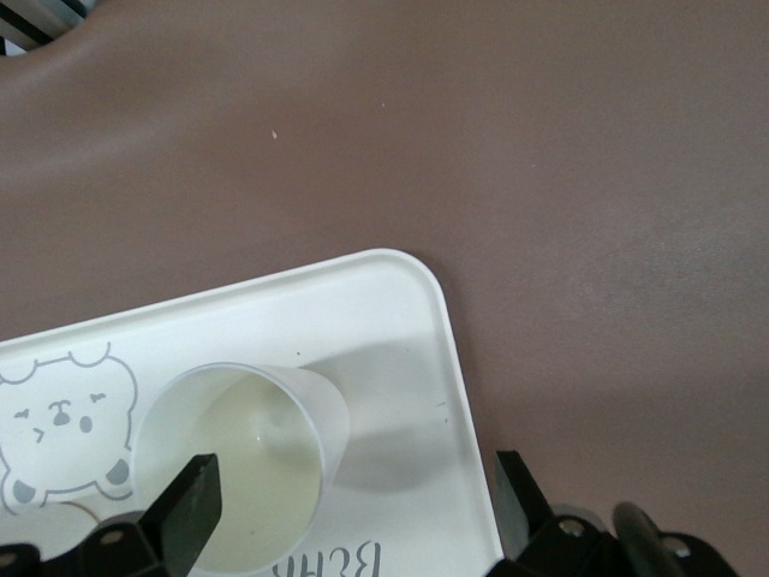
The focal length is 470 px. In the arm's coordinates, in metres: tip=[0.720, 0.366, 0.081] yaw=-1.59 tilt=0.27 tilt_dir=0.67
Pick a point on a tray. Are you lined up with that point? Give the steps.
Tray: pixel (362, 319)
Spot straight below the gripper: (392, 419)
Error right in the image ≈ -0.015 m
Error up in the image ≈ 0.052 m
Image right, in the arm's axes = (cos(yaw), sin(yaw)) = (cos(-1.59), sin(-1.59)) = (-0.019, -1.000)
Image up, in the arm's axes = (-sin(yaw), cos(yaw)) = (1.000, -0.019)
Move = error right × image right + error up × image up = -0.015 × (-0.019, -1.000) + 0.052 × (1.000, -0.019) = (0.052, 0.014) m
Target = tip + move = (0.720, 0.366) + (0.052, 0.014) = (0.772, 0.380) m
Distance to move = √(0.052² + 0.014²) = 0.054 m
Lined up (within 0.02 m)? 0.054 ≥ 0.02, so no
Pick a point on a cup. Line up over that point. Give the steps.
Cup: pixel (273, 421)
Spot straight below the gripper: (392, 419)
Error right in the image ≈ -0.065 m
Error up in the image ≈ -0.002 m
Image right, in the arm's axes = (cos(yaw), sin(yaw)) = (cos(-1.59), sin(-1.59)) = (-0.019, -1.000)
Image up, in the arm's axes = (-sin(yaw), cos(yaw)) = (1.000, -0.019)
Move = error right × image right + error up × image up = -0.065 × (-0.019, -1.000) + (-0.002) × (1.000, -0.019) = (-0.001, 0.065) m
Target = tip + move = (0.720, 0.366) + (-0.001, 0.065) = (0.719, 0.431) m
Distance to move = √((-0.001)² + 0.065²) = 0.065 m
Lined up to begin with (within 0.02 m)? 0.065 ≥ 0.02, so no
